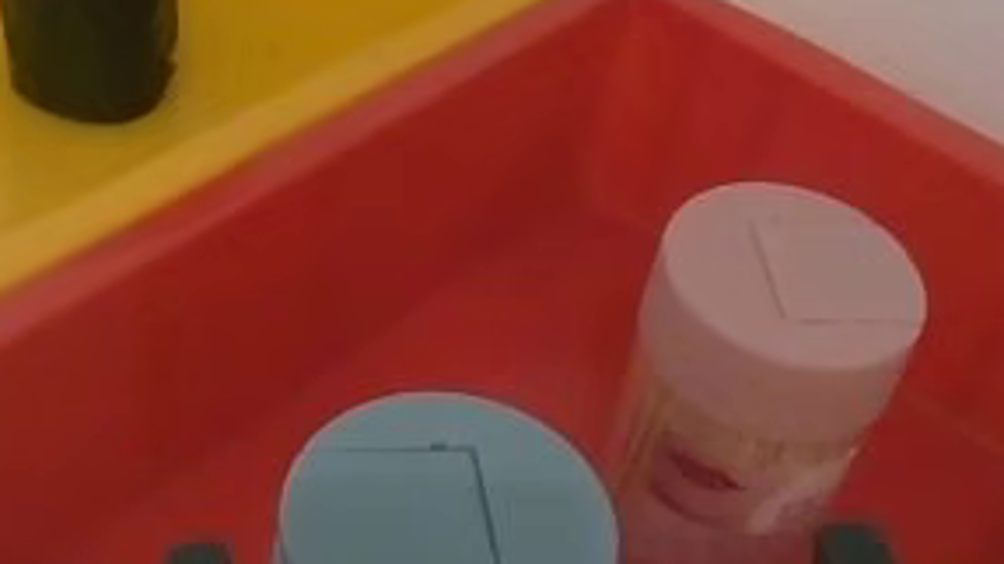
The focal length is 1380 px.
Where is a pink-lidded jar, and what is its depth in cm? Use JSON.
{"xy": [781, 317], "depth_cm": 25.8}
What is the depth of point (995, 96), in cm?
38.6
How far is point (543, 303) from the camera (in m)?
0.369
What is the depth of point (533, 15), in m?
0.350
